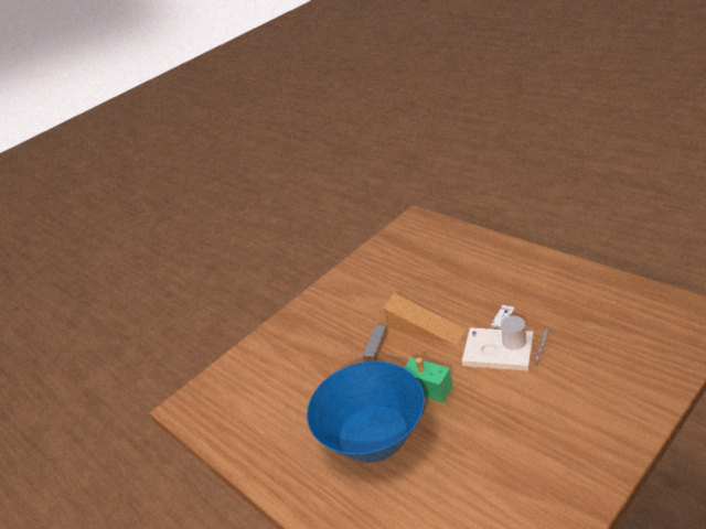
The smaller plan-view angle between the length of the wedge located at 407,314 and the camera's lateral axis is 31 degrees.
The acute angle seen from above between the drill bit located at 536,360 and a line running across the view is 65 degrees.
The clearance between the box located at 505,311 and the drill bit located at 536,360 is 0.07 m.
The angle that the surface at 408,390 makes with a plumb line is 27 degrees.
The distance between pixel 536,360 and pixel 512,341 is 0.05 m.
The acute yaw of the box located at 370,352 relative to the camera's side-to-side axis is 71 degrees.
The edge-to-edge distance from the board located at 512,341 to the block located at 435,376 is 0.05 m.
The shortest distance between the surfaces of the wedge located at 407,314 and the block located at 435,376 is 0.09 m.
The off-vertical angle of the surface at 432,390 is 0 degrees.
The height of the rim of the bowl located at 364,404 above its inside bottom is 0.07 m.
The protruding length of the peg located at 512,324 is 0.04 m.
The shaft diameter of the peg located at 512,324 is 0.04 m.
